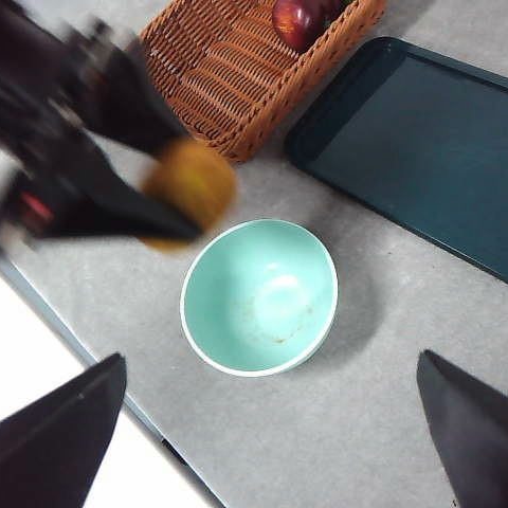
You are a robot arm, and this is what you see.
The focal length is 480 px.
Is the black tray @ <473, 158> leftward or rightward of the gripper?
right

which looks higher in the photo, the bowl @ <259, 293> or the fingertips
the bowl @ <259, 293>

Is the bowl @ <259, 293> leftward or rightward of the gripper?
left

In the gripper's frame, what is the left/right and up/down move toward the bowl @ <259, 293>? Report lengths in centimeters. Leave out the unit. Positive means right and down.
(-1.1, 10.8)

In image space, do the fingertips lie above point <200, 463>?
yes

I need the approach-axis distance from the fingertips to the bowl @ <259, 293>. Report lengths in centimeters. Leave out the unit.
26.2

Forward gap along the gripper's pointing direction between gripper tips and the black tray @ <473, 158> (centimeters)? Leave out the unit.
29.3

